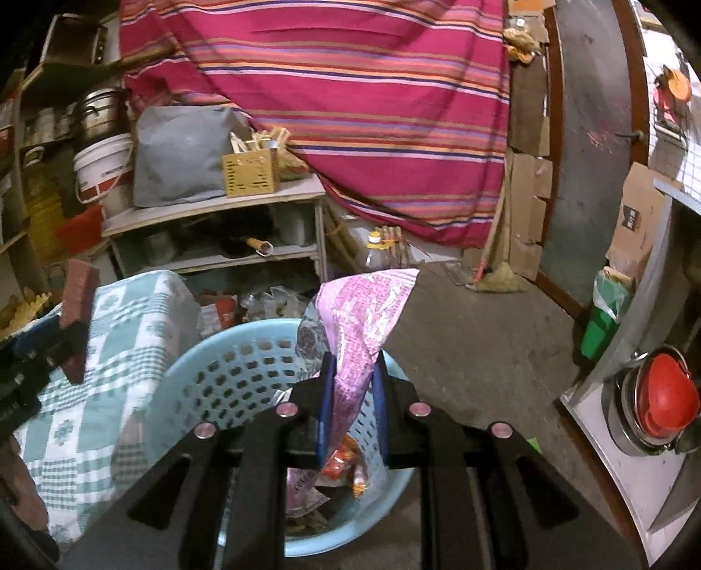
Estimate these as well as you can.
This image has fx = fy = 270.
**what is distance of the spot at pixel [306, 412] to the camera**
3.1 inches

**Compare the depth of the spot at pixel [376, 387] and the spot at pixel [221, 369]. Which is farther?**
the spot at pixel [221, 369]

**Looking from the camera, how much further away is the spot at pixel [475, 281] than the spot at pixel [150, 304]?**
37.4 inches

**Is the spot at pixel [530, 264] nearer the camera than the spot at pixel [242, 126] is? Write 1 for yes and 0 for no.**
0

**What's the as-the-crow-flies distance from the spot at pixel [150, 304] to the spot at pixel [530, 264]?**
65.2 inches

